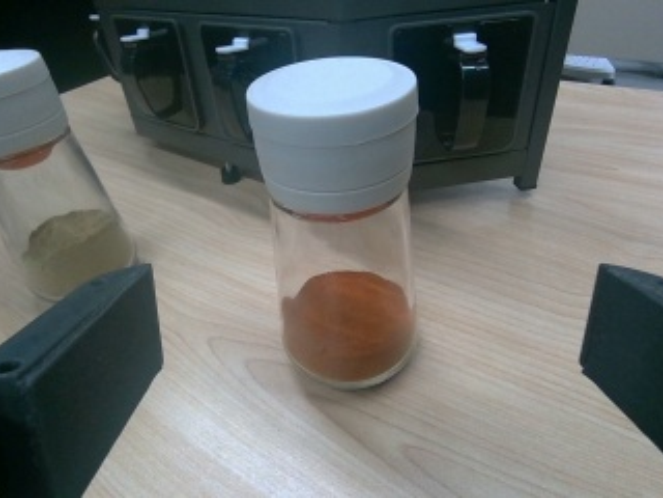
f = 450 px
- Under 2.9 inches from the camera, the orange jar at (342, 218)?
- nope
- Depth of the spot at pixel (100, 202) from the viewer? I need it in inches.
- 10.3 inches
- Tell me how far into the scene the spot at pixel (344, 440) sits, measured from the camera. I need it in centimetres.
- 19.1 centimetres
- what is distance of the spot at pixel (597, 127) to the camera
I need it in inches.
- 15.9 inches
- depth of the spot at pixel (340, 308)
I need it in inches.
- 7.0 inches
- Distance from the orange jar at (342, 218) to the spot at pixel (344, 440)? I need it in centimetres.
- 9.9 centimetres
